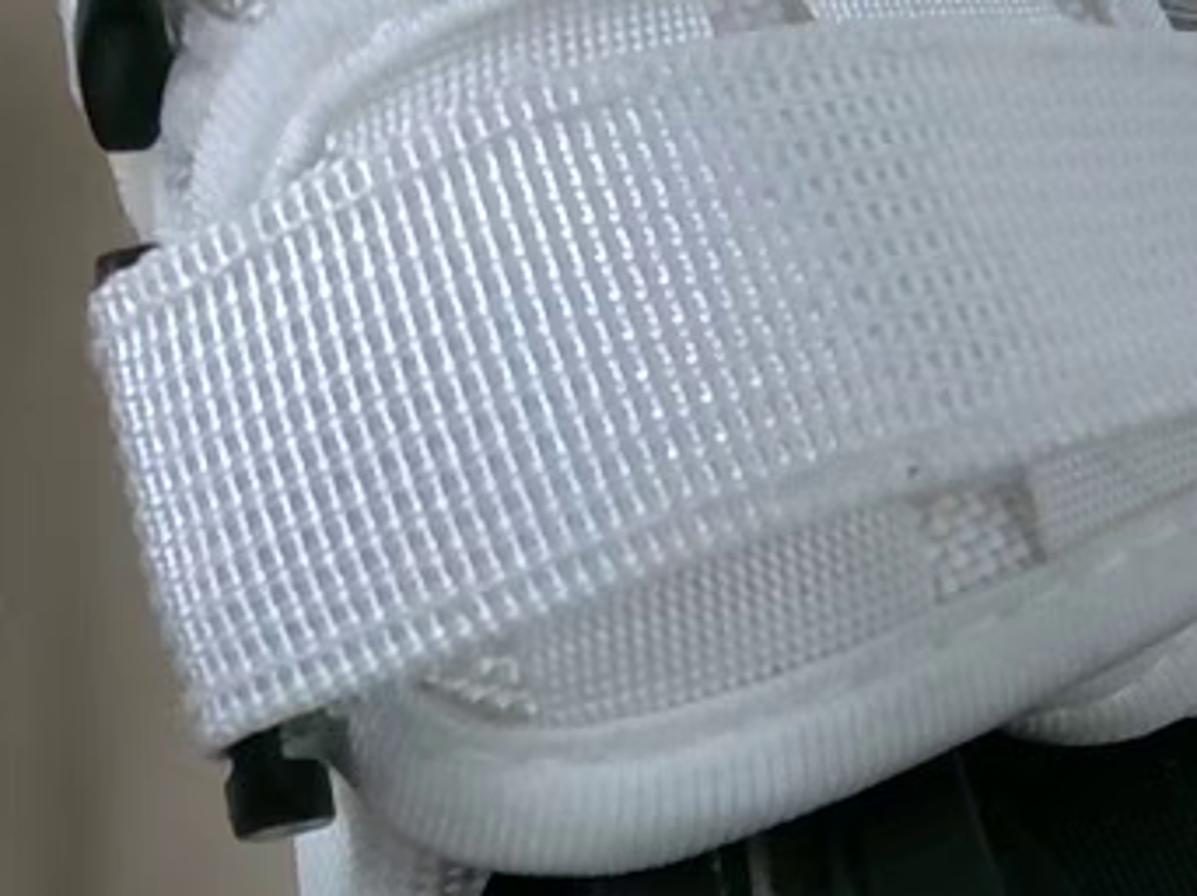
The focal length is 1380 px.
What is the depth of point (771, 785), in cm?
6.2
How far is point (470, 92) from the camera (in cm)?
6.1
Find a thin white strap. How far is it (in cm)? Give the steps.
Location: (694, 299)
Edge pixels: (773, 33), (915, 487)
Apparent span = √((915 - 773)² + (487 - 33)²) = 476 px
True span ≈ 2.2 cm
Depth = focal length × true span / apparent span = 1380 × 2.2 / 476 = 6.4 cm
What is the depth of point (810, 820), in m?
0.07
